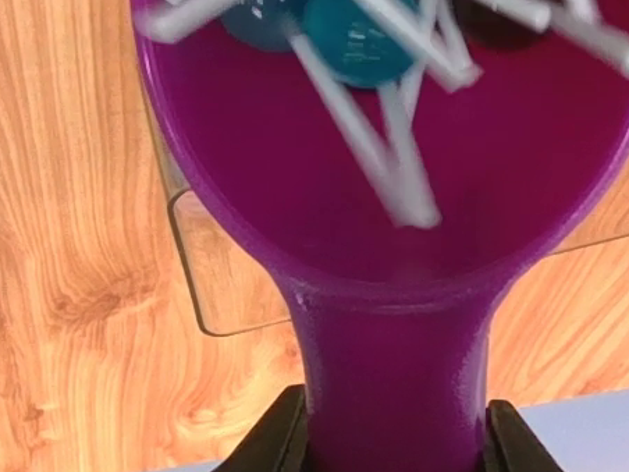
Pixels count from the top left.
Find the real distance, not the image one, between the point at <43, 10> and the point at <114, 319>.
15.4 cm
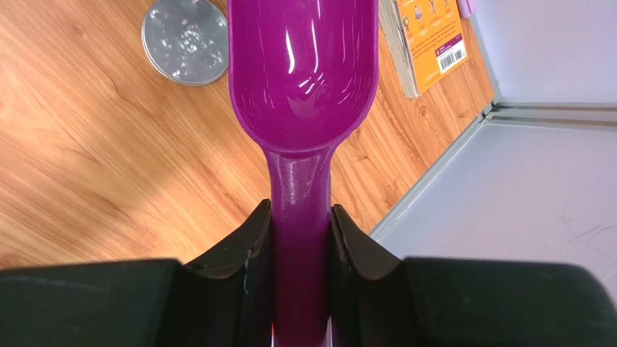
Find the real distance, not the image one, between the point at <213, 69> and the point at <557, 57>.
49.2 cm
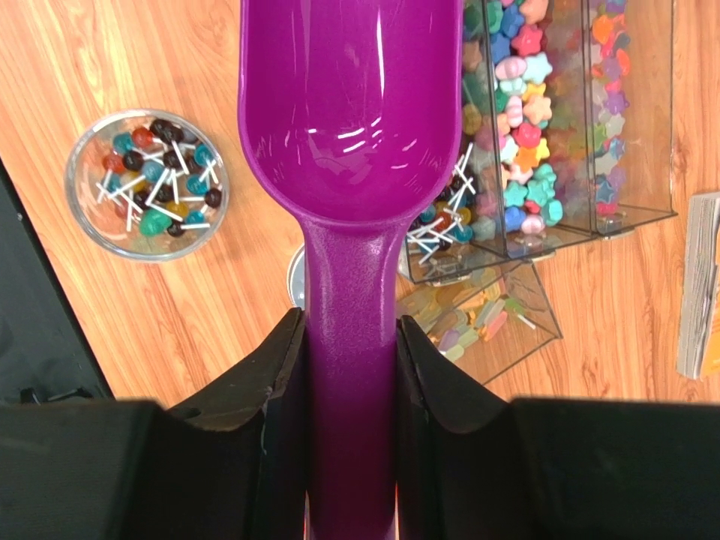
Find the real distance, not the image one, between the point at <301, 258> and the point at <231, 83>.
14.0 cm
